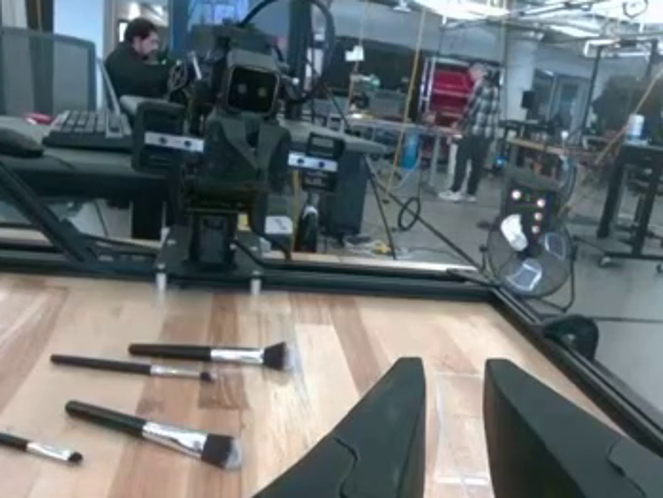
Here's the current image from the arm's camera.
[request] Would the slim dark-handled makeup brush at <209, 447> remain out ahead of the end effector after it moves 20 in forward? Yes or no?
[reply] no
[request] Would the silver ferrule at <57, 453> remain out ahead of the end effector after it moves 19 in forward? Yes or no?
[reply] no
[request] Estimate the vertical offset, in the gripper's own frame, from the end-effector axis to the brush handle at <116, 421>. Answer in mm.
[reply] The gripper should go 192 mm down.
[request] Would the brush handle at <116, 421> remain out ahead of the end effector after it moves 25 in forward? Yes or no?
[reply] no
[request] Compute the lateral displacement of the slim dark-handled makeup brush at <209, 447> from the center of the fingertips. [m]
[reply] Around 0.135 m left.
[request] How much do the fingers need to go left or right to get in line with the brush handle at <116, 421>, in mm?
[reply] Looks like 205 mm left.
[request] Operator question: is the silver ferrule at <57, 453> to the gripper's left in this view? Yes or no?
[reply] yes
